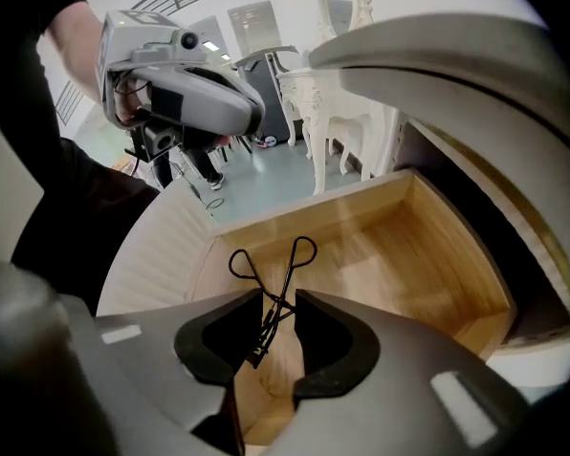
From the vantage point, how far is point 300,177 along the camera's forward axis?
3.926ft

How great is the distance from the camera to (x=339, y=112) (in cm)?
53.0

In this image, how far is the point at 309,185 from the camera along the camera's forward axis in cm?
111.3

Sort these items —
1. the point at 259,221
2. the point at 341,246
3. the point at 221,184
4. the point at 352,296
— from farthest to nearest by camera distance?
1. the point at 221,184
2. the point at 341,246
3. the point at 352,296
4. the point at 259,221

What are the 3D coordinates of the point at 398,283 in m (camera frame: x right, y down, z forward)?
(0.163, 0.080, 0.171)

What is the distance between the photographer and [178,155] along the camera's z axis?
1538 millimetres

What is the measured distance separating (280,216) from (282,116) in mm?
1761

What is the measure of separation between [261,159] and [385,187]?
5.227 ft

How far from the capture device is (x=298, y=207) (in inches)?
6.09

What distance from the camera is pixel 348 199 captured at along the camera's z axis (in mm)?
159

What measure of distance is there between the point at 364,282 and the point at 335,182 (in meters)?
1.025

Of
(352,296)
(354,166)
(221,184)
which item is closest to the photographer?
(352,296)

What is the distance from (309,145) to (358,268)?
1336 millimetres

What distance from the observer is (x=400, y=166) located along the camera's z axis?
0.166 m

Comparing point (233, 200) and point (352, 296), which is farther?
point (233, 200)

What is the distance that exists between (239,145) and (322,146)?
1.728m

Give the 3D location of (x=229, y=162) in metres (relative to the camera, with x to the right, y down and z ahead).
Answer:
(-0.712, -0.841, 1.672)

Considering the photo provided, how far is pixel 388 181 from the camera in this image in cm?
15.2

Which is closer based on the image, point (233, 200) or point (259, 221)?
point (259, 221)

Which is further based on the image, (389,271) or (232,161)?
(232,161)

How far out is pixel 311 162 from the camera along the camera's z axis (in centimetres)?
128.6

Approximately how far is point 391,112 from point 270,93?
1270 mm

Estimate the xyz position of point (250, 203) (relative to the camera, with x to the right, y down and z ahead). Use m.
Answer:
(-0.284, -0.202, 1.143)
